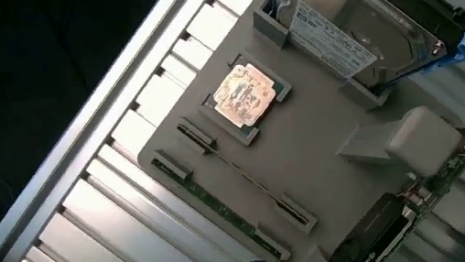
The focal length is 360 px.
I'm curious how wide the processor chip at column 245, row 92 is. 44 millimeters
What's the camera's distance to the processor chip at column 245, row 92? 308 millimeters
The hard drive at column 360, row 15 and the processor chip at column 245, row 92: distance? 134 millimeters
